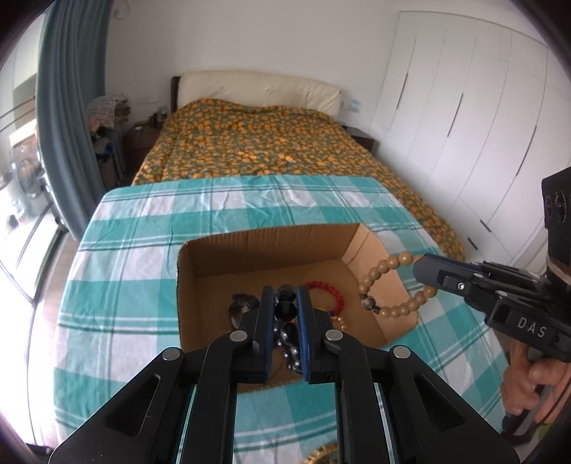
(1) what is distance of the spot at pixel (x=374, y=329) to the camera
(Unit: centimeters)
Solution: 31.3
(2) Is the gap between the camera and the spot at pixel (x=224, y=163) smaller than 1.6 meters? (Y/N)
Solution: Y
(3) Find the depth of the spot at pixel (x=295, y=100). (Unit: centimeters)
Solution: 190.0
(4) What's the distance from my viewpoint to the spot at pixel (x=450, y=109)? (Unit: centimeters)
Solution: 134.0
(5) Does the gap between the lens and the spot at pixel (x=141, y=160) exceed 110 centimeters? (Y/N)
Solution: Y
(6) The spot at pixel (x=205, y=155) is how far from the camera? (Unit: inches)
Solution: 51.0
